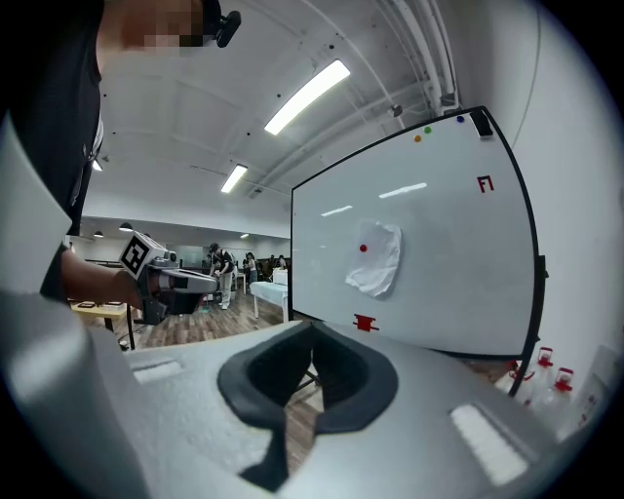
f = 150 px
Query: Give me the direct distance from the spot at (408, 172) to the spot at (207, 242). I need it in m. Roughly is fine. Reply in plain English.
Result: Estimated: 5.6 metres.
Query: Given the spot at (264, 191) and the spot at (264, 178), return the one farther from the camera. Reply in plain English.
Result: The spot at (264, 191) is deeper.
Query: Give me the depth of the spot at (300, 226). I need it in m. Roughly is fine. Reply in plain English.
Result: Approximately 1.0 metres.
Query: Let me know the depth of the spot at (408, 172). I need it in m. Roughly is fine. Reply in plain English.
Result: Its depth is about 0.5 metres.
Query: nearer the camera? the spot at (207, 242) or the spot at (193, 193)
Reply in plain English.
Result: Should be the spot at (193, 193).
